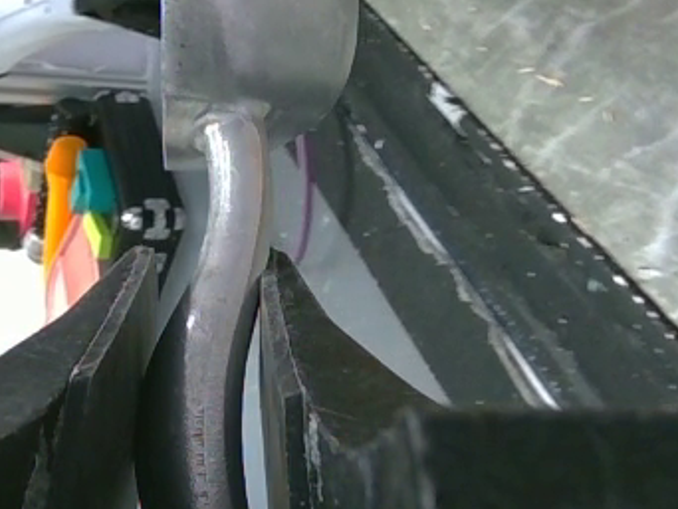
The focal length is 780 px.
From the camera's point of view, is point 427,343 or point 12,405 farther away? point 427,343
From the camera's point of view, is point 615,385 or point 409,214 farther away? point 409,214
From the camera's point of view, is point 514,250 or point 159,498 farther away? point 514,250
